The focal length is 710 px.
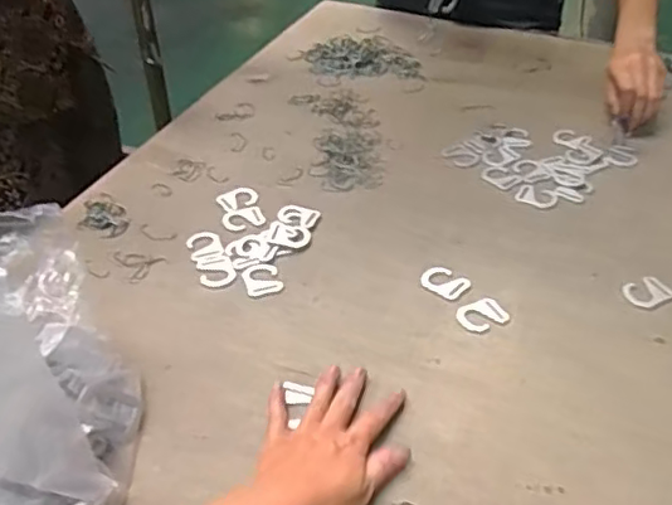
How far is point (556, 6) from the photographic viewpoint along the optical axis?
124.9 centimetres

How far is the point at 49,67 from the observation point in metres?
1.003

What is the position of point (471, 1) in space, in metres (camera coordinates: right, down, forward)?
(0.221, -0.410, 1.190)

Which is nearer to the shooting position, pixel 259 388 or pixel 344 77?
pixel 259 388

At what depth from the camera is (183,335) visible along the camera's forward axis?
0.656 meters

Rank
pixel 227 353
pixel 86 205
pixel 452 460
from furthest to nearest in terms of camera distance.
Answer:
pixel 86 205 → pixel 227 353 → pixel 452 460

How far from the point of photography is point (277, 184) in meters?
0.861

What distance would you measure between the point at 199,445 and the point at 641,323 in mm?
417

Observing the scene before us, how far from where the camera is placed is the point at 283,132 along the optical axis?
3.109 feet

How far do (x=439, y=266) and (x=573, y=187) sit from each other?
0.220 meters

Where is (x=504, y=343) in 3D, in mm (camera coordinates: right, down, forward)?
(153, 83, 647)

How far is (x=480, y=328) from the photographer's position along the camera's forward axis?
662mm

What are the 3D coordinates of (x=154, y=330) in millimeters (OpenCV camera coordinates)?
(-170, 73, 659)

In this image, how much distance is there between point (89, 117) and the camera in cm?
111.8

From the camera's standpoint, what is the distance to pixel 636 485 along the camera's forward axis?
52.8 centimetres

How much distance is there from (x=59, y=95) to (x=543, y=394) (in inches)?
31.61

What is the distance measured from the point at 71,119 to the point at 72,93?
1.48 inches

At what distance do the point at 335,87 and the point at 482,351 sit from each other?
1.808 ft

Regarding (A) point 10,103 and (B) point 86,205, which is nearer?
(B) point 86,205

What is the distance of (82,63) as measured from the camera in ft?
3.503

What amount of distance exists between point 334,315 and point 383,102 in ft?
1.465

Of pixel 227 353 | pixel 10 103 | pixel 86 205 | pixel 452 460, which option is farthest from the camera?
pixel 10 103

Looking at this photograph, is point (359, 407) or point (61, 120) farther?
point (61, 120)
